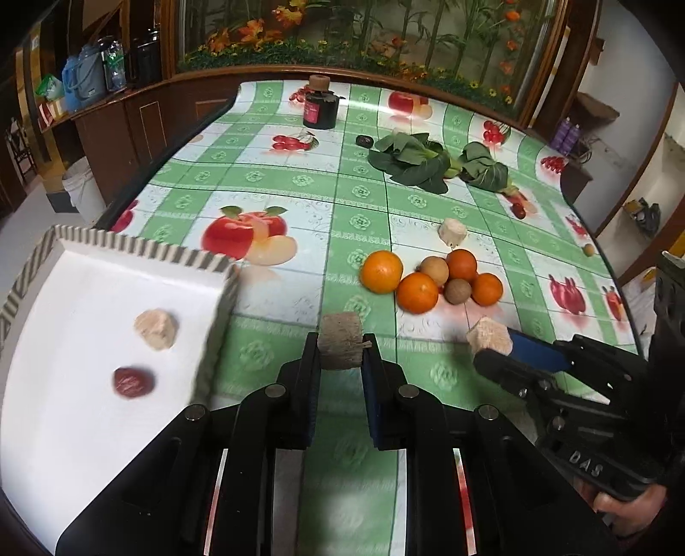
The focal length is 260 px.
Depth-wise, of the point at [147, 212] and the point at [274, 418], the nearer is the point at [274, 418].
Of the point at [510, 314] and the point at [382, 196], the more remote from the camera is the point at [382, 196].
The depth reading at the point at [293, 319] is 7.4 inches.
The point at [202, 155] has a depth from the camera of 12.0 inches.
